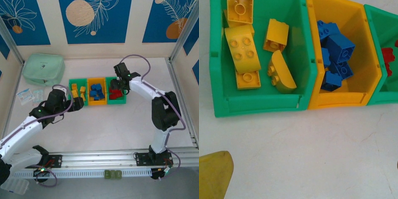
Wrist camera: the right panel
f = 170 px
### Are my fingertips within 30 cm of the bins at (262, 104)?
yes

